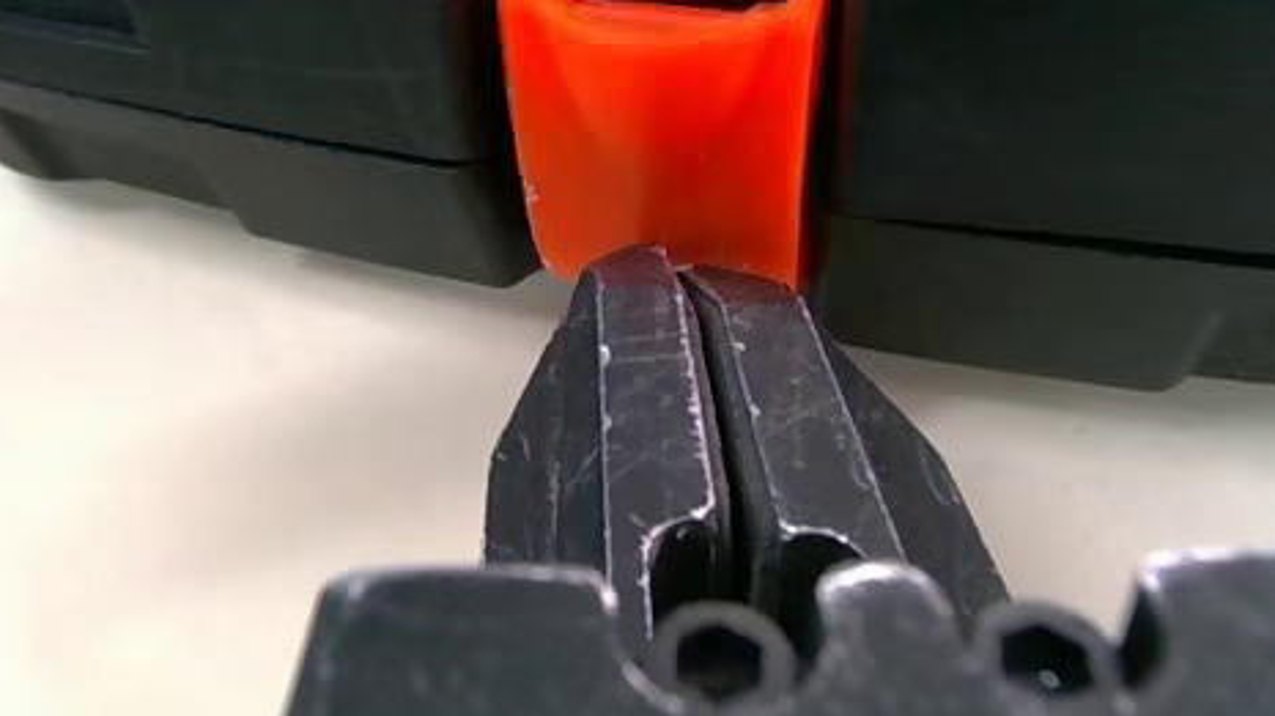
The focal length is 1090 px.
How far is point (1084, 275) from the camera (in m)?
0.10
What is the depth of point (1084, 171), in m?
0.09
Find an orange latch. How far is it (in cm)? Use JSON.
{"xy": [662, 119], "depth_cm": 8.8}
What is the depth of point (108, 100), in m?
0.13
